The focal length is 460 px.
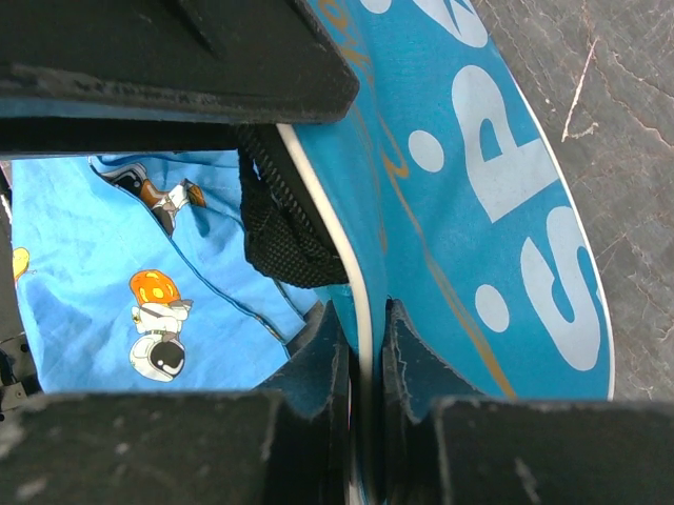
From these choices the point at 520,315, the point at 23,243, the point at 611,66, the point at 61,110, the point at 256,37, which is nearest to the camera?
the point at 61,110

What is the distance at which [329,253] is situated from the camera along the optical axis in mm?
109

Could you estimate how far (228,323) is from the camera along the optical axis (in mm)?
312

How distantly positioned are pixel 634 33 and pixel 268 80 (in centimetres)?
29.6

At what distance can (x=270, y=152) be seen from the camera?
0.342ft

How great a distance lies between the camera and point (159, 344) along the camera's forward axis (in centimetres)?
32.2

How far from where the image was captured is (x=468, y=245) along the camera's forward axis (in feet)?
0.628

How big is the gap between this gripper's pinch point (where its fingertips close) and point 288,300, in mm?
159

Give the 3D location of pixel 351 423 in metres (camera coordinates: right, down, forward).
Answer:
(0.003, 0.037, 0.099)

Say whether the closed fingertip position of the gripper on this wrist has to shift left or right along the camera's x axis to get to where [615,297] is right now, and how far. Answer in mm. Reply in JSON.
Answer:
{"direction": "right", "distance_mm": 177}

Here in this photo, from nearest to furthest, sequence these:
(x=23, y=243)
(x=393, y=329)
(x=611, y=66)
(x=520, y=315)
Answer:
1. (x=393, y=329)
2. (x=520, y=315)
3. (x=611, y=66)
4. (x=23, y=243)

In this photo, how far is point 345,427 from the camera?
8.6 cm

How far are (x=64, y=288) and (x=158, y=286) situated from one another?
0.065 metres

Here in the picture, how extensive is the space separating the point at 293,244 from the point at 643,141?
276mm

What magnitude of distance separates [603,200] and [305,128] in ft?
0.852

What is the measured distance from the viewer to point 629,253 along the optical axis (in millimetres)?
288

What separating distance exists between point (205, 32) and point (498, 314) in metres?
0.160

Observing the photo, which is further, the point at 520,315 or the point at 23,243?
the point at 23,243

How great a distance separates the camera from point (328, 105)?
3.97 inches

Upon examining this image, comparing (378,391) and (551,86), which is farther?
(551,86)

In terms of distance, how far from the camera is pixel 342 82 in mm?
105

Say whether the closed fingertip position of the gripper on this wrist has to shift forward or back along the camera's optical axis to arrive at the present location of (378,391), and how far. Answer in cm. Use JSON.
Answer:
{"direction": "back", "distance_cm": 4.8}

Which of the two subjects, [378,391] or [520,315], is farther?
[520,315]

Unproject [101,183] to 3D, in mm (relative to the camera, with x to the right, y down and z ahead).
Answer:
(-151, -44, 305)

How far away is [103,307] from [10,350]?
3.48 inches

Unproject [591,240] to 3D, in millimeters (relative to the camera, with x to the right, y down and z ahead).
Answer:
(170, -8, 290)

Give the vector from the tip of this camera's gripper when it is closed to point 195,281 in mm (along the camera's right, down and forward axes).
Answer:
(-99, 1, 146)
